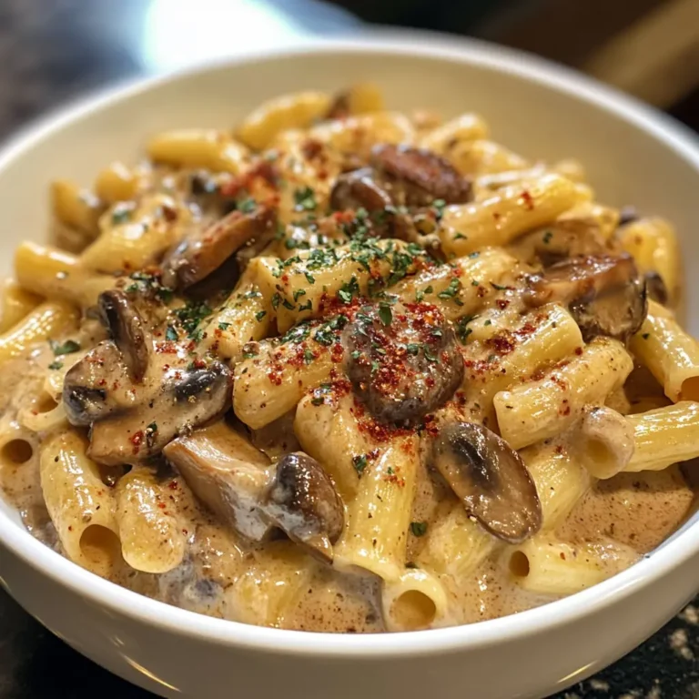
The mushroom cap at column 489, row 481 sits 29 cm from the camera.
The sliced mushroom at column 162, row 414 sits 31 cm from the camera.
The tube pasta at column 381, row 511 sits 29 cm from the camera.
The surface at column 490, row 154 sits 40 cm from the camera.
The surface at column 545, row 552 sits 29 cm from the camera.
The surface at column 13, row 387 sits 34 cm from the camera.
